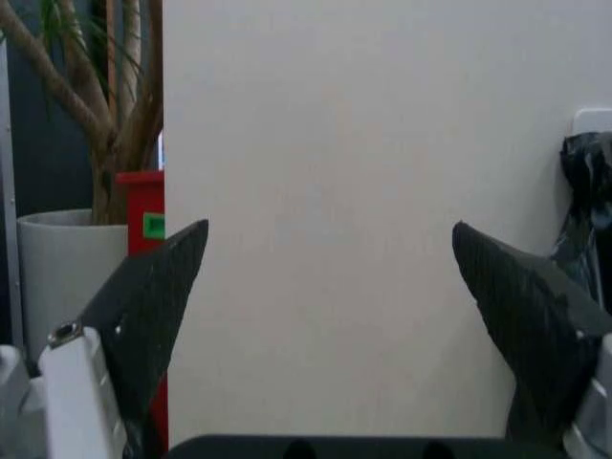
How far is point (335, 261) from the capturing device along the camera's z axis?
45.2 centimetres

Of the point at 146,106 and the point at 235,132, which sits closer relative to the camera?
the point at 235,132

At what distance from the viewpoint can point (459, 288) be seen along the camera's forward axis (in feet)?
1.425

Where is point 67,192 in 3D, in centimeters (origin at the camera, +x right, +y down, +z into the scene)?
(-78.9, -9.7, 101.0)

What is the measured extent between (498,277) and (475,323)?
39.3 cm

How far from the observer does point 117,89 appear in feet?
2.913

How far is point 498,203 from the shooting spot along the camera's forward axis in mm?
421

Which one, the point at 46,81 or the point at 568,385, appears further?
the point at 46,81

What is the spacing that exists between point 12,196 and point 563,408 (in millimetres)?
1136

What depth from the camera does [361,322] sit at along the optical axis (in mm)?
453

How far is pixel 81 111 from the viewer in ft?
2.547

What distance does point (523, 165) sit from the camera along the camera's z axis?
414mm

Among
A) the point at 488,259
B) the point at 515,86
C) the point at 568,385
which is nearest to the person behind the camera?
the point at 568,385

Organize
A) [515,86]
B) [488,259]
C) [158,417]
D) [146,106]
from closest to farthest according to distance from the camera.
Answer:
[488,259] < [515,86] < [158,417] < [146,106]

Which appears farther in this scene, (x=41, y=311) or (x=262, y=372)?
(x=41, y=311)

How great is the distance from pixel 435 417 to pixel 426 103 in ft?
1.102

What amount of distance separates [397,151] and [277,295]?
0.232m

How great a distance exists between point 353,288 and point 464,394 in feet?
0.639

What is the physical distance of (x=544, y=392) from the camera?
0.257 ft

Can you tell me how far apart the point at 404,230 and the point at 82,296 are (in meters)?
0.701

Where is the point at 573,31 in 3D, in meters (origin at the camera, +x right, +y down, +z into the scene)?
(0.341, -0.192, 0.395)

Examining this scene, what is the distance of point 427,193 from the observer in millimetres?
431

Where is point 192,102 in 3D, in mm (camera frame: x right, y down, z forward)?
(-168, -144, 458)
